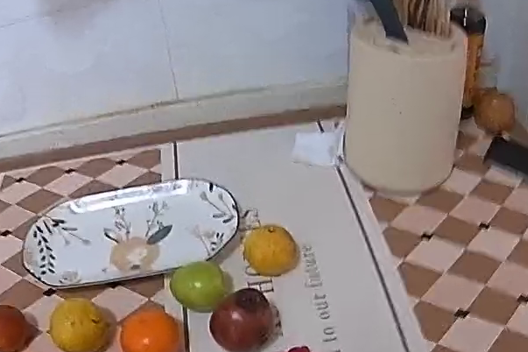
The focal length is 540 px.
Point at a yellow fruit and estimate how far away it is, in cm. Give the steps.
Location: (80, 326)
Endpoints: (52, 310), (109, 344)
Span in the image = √((109 - 52)² + (344 - 310)²) = 66 px
True span ≈ 7.0 cm
Depth = focal length × true span / span in the image = 540 × 7.0 / 66 = 57.3 cm
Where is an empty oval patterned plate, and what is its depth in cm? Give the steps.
Location: (203, 203)
Endpoints: (23, 251), (239, 216)
Span in the image = √((239 - 23)² + (251 - 216)²) = 219 px
True span ≈ 28.0 cm
Depth = focal length × true span / span in the image = 540 × 28.0 / 219 = 69.0 cm
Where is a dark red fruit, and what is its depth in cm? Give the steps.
Location: (242, 321)
Endpoints: (221, 345), (267, 299)
Span in the image = √((267 - 221)² + (345 - 299)²) = 65 px
True span ≈ 6.5 cm
Depth = focal length × true span / span in the image = 540 × 6.5 / 65 = 54.0 cm
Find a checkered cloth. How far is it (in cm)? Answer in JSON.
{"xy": [475, 273], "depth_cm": 57.4}
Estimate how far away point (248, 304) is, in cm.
52.3
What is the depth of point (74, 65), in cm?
77.5
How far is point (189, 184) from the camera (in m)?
0.716
